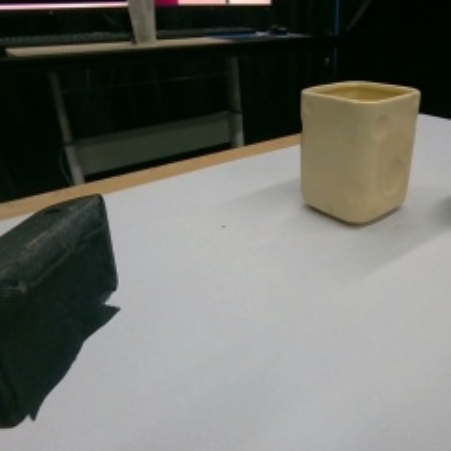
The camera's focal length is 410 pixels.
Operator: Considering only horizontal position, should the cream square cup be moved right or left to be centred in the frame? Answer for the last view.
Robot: Left.
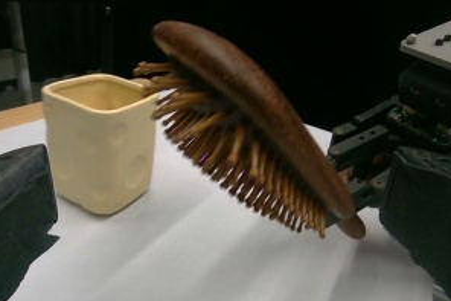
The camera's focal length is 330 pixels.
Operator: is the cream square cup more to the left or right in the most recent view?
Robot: Left.
